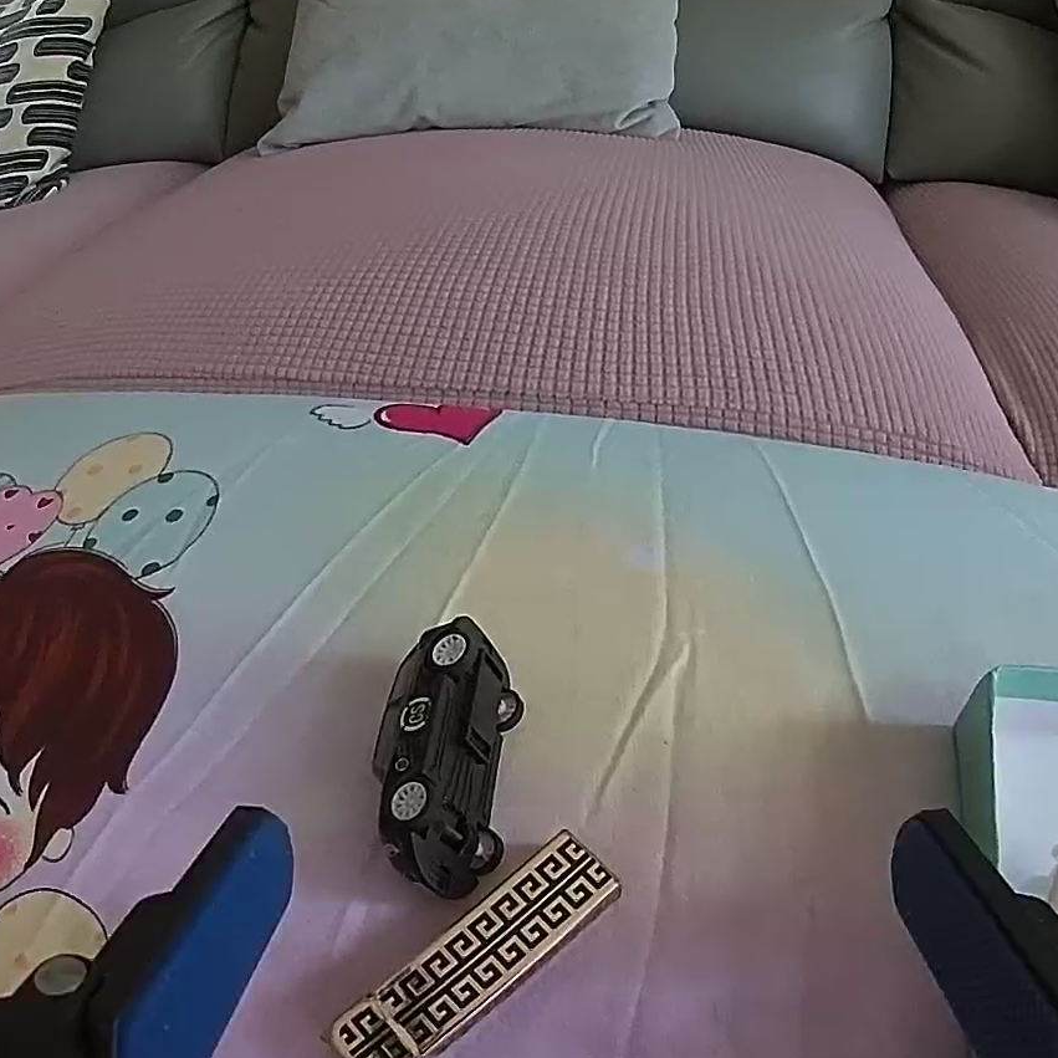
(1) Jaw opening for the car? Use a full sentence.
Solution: The span of the car from edge to edge is 3.3cm.
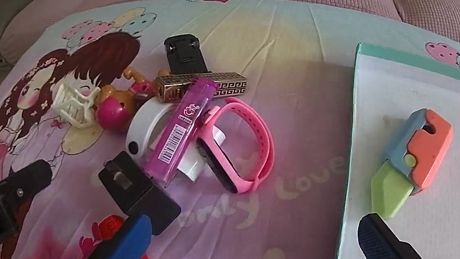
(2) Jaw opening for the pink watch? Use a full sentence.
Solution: The span of the pink watch from edge to edge is 5.1cm.
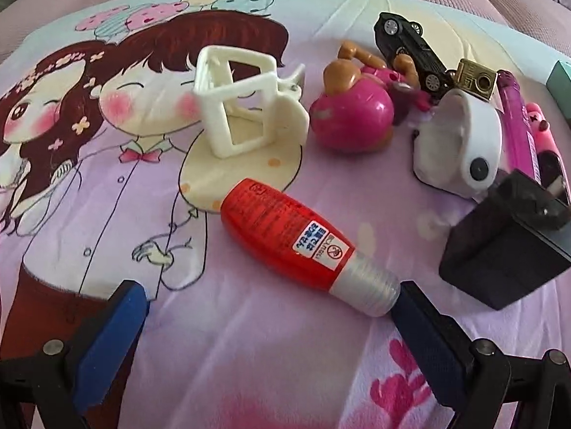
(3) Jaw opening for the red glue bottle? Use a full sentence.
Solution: The span of the red glue bottle from edge to edge is 2.5cm.
